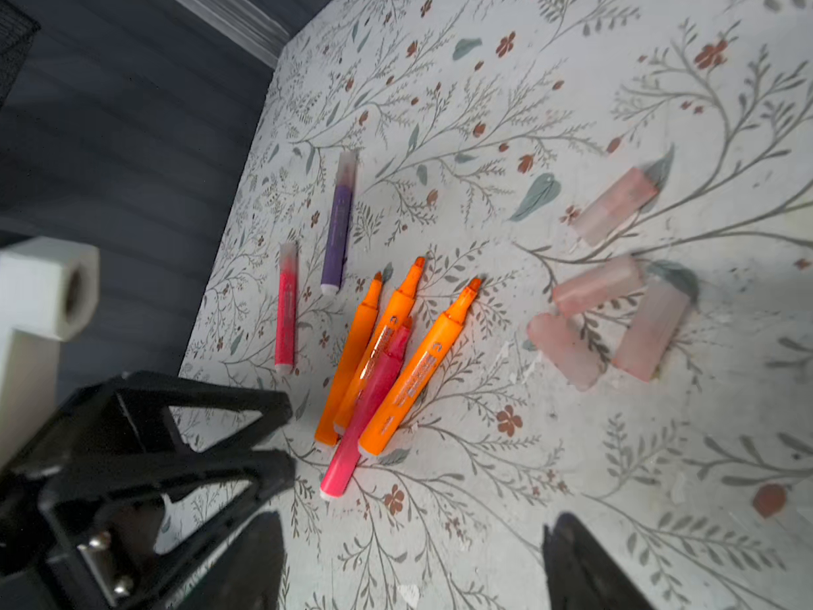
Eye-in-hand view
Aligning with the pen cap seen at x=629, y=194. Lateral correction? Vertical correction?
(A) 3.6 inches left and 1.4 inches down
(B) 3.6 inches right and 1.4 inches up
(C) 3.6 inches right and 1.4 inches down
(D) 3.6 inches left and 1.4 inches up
(B) 3.6 inches right and 1.4 inches up
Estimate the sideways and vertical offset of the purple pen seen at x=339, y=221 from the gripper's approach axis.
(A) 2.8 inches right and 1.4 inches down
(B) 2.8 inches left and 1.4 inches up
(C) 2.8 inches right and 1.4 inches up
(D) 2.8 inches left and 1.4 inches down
(D) 2.8 inches left and 1.4 inches down
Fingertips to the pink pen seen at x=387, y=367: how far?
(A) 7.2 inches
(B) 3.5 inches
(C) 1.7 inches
(A) 7.2 inches
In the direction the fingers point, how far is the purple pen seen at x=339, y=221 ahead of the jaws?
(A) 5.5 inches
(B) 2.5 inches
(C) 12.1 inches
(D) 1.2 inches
(C) 12.1 inches
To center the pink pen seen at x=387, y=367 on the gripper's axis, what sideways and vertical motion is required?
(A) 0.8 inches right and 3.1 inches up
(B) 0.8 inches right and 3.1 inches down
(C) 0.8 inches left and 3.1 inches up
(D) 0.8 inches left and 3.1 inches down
(D) 0.8 inches left and 3.1 inches down
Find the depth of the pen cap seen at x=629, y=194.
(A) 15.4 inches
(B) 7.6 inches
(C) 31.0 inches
(B) 7.6 inches
